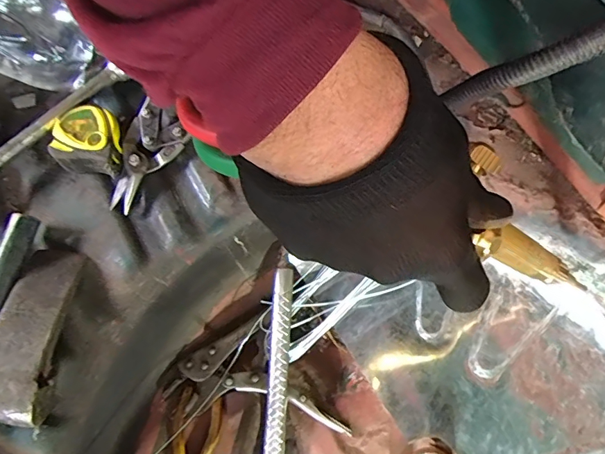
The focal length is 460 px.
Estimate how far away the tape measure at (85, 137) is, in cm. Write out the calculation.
Edges: (47, 149), (122, 149)
Real size: about 7.8 cm
Size in the image = 122 - 47 = 75 px
Depth = focal length * real size / size in the image = 460 * 7.8 / 75 = 47.8 cm
